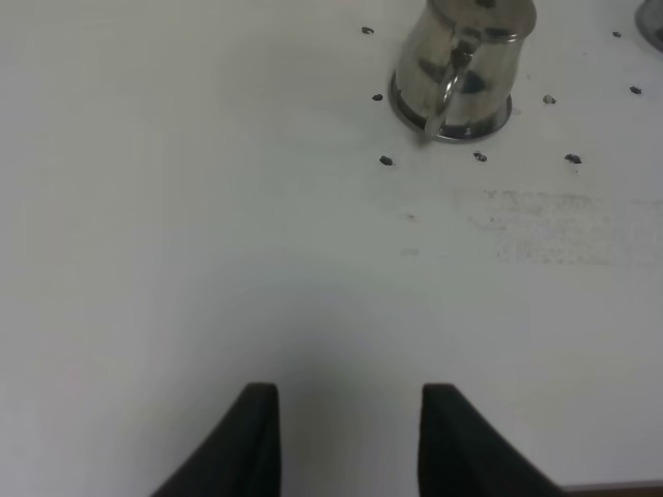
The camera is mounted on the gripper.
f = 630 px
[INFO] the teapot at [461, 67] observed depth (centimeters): 41.3
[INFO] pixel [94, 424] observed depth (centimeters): 33.9
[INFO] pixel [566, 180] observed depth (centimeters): 44.9
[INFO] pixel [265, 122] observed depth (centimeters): 46.3
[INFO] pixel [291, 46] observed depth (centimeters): 50.8
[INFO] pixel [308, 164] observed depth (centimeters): 44.4
